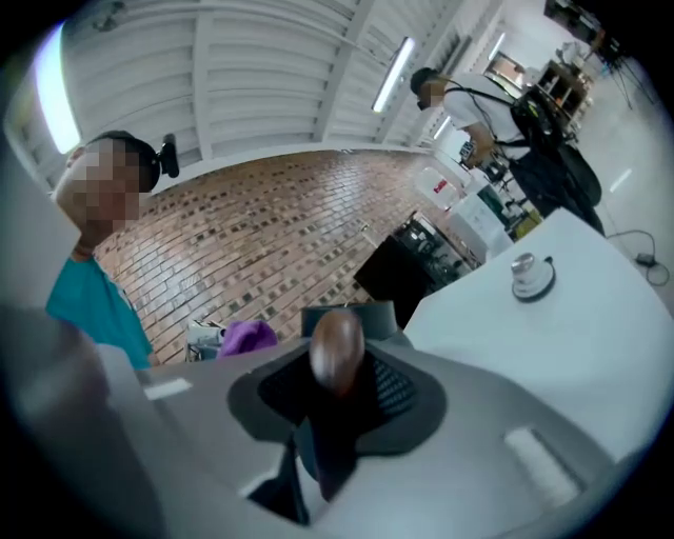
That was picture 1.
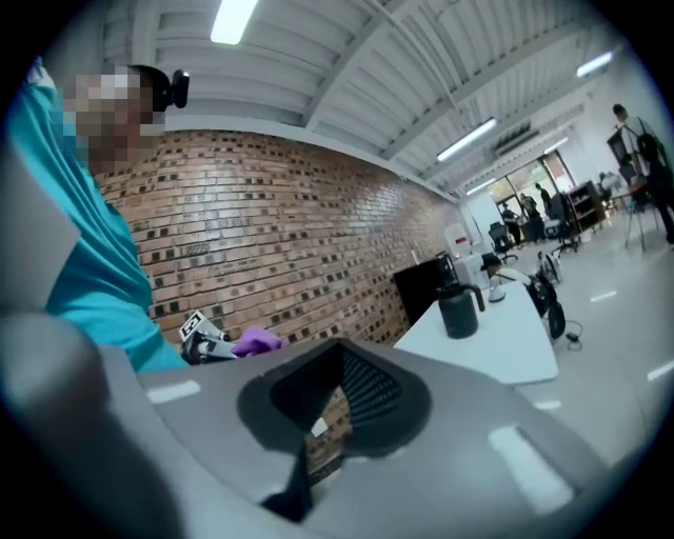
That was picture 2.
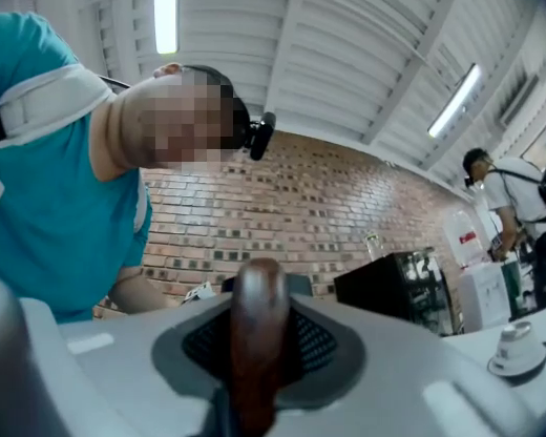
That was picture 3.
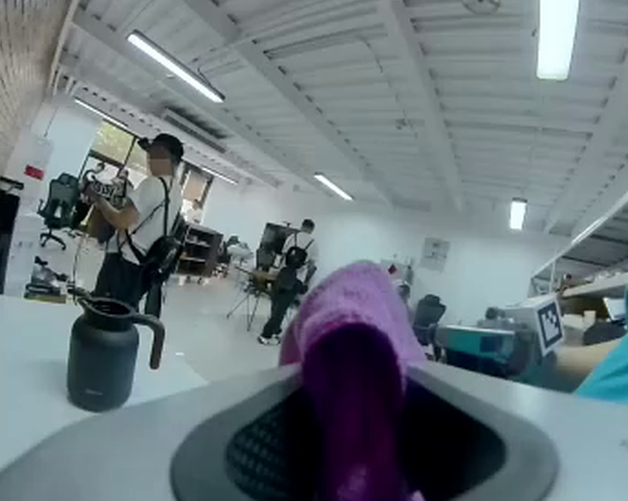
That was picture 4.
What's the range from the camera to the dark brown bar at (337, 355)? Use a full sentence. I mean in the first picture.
The photo places the dark brown bar at (337, 355) at a depth of 78 millimeters.

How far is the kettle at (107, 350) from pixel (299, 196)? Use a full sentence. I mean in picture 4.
The kettle at (107, 350) and pixel (299, 196) are 5349 millimeters apart.

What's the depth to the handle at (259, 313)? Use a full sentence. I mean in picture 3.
The camera's distance to the handle at (259, 313) comes out to 79 millimeters.

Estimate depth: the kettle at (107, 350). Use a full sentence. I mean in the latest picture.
The range from the camera to the kettle at (107, 350) is 437 millimeters.

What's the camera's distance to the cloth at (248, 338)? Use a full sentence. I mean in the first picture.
By my estimate, the cloth at (248, 338) is 159 millimeters from the camera.

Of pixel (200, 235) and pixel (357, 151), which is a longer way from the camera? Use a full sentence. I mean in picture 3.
As for pixel (200, 235) and pixel (357, 151), the farther away is pixel (357, 151).

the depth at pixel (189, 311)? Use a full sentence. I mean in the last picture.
The camera depth at pixel (189, 311) is 3564 millimeters.

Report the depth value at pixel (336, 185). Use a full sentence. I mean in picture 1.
By my estimate, pixel (336, 185) is 1406 millimeters from the camera.

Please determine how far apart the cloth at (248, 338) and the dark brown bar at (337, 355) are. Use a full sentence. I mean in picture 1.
Between the cloth at (248, 338) and the dark brown bar at (337, 355), the distance is 137 millimeters.

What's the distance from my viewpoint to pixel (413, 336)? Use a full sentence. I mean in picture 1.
From where the picture was taken, pixel (413, 336) is about 459 millimeters away.

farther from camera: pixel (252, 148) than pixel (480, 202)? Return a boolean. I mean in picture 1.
true

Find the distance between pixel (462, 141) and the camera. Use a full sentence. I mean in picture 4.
Pixel (462, 141) lies at roughly 2788 millimeters from the camera.

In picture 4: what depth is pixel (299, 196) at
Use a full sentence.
By my estimate, pixel (299, 196) is 5628 millimeters from the camera.

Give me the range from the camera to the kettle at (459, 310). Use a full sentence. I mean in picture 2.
Relative to the camera, the kettle at (459, 310) sits at a depth of 488 millimeters.

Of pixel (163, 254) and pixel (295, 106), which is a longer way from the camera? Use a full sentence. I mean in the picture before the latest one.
Given pixel (163, 254) and pixel (295, 106), the farther one from the lens is pixel (295, 106).

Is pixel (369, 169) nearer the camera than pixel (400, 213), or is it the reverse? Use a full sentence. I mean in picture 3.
From the camera's viewpoint, the closer of pixel (369, 169) and pixel (400, 213) is pixel (400, 213).

